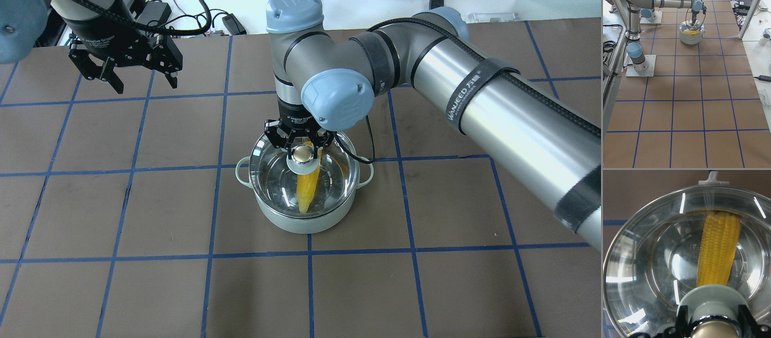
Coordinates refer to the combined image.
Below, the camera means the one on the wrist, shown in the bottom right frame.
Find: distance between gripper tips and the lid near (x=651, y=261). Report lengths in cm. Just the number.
12.3
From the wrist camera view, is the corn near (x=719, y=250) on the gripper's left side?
nope
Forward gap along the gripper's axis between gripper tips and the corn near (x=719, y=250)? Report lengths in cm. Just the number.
6.0
